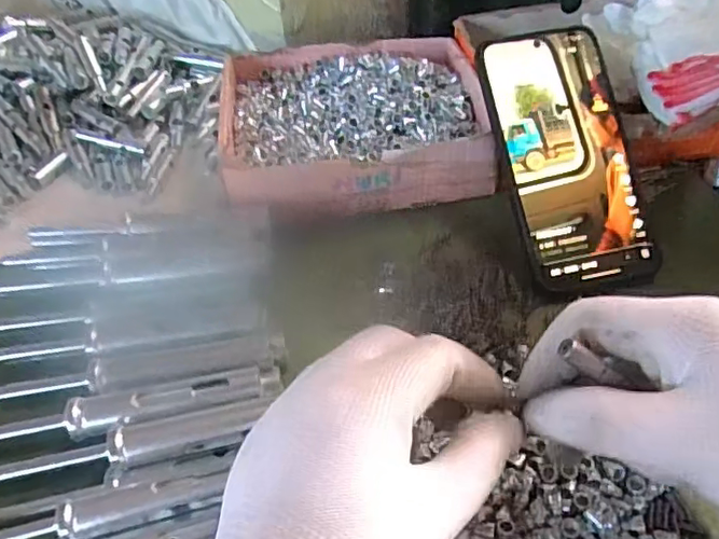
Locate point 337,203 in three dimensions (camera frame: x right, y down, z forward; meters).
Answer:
(-0.013, -0.042, 0.400)

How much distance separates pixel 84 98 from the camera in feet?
1.659

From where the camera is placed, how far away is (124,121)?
0.503m

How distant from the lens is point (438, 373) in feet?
0.716

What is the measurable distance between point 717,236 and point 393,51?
26.4cm

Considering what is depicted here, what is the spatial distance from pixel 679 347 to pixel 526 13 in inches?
13.83

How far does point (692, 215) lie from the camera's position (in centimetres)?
39.3

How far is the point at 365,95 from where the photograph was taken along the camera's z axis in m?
0.429

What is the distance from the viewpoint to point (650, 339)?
0.714 ft

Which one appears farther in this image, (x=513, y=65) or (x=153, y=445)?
(x=513, y=65)

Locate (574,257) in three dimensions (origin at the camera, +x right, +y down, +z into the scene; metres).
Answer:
(0.123, -0.007, 0.357)

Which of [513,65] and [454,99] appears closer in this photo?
[513,65]

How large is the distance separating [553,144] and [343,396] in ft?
0.778

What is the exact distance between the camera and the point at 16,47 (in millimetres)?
515

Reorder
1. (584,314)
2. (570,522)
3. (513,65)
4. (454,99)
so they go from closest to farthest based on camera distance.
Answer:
(584,314) < (570,522) < (513,65) < (454,99)

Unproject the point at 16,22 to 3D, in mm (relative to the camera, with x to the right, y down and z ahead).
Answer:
(-284, -205, 536)

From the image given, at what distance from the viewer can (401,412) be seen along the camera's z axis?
0.204m

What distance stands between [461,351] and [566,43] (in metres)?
0.245

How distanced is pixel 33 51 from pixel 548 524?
1.656 feet

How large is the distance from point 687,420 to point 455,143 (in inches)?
8.97

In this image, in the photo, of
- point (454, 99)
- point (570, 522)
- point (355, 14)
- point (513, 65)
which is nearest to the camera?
point (570, 522)

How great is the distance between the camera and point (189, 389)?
303 millimetres

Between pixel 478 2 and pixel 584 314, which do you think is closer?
pixel 584 314
